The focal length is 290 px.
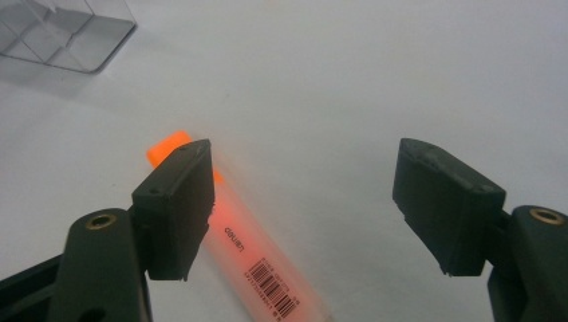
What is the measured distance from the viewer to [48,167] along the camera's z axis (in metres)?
0.165

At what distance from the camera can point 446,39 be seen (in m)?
0.197

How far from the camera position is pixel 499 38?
0.194m

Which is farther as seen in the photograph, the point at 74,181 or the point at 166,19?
the point at 166,19

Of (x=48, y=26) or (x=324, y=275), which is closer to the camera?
(x=324, y=275)

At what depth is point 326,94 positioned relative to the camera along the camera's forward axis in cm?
17.9

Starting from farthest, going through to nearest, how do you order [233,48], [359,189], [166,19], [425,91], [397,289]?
[166,19] > [233,48] > [425,91] > [359,189] > [397,289]

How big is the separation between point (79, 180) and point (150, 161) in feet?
0.170

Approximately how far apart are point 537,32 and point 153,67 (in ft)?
0.859

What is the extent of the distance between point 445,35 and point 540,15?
6.9 centimetres

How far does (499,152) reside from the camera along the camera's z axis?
6.01 inches

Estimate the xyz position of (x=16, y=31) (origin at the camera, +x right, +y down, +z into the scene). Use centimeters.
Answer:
(-16.5, -8.0, 18.0)

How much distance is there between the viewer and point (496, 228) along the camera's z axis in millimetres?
68

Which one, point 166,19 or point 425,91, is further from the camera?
point 166,19

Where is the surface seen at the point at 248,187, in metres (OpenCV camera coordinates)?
(-0.018, 0.014, 0.152)

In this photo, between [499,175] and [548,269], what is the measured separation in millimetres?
114

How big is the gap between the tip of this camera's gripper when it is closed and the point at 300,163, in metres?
0.045

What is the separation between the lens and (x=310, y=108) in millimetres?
175

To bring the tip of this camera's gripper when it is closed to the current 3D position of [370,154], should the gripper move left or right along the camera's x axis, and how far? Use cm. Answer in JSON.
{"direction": "right", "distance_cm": 3.8}

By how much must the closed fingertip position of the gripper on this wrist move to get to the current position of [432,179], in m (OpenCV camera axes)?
(0.032, -0.001, -0.032)

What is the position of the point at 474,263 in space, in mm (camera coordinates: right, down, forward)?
(48, 26, 73)

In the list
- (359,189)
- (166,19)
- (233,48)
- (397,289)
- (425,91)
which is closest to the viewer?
(397,289)

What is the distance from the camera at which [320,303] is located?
0.402ft

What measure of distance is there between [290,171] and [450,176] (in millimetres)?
90

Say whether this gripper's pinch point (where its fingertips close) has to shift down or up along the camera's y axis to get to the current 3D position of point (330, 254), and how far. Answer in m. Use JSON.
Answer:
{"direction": "down", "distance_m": 0.036}

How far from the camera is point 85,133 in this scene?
6.92 inches

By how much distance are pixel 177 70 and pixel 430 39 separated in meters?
0.174
